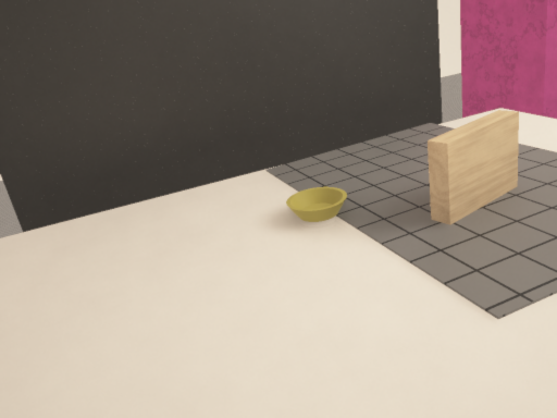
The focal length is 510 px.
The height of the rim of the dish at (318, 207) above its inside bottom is 0.016 m.
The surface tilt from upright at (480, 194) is 0°.
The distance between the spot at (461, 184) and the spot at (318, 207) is 0.172 m.
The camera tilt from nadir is 68°.
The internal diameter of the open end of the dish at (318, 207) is 0.064 m.
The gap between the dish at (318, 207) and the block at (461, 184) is 0.097 m.
